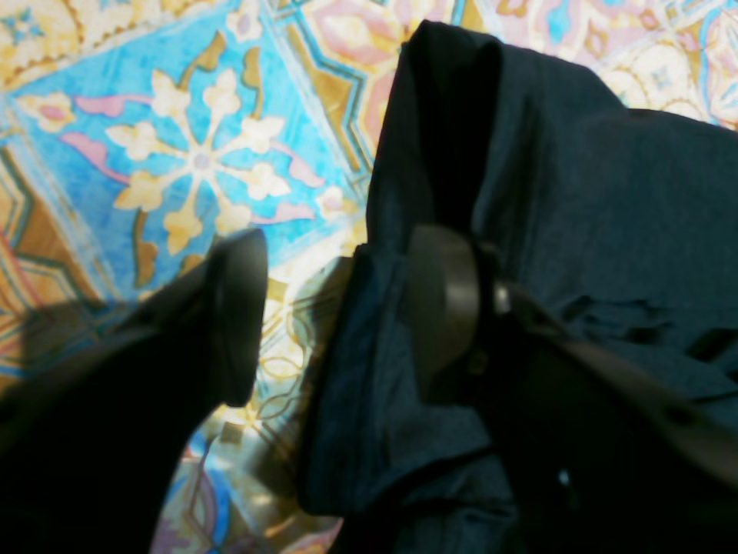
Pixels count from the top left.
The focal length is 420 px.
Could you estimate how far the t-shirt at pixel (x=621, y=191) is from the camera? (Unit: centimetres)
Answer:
16cm from the camera.
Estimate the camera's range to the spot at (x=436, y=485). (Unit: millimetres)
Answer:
Depth: 155mm.
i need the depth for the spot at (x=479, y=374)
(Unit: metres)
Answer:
Looks like 0.09m.
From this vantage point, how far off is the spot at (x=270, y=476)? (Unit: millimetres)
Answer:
It's roughly 145mm from the lens.
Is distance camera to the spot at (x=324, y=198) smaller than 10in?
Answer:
yes
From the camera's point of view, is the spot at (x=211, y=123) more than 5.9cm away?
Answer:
yes
